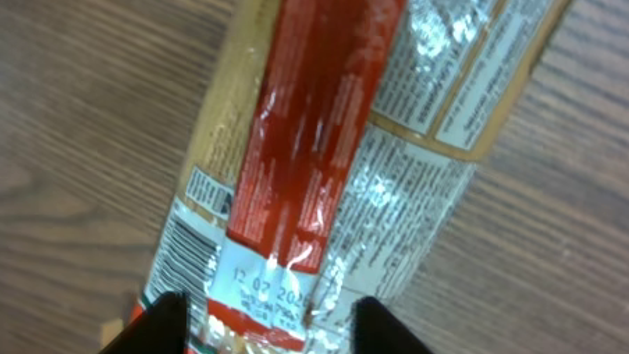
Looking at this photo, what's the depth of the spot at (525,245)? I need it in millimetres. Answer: approximately 158 millimetres
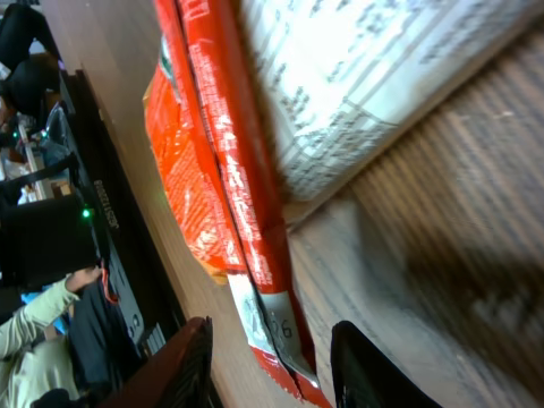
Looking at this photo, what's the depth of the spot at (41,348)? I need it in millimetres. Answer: approximately 1460 millimetres
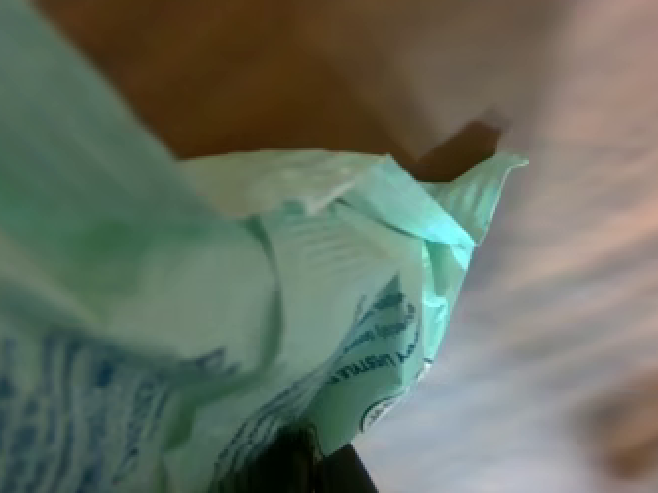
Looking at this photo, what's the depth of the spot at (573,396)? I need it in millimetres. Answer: approximately 109 millimetres
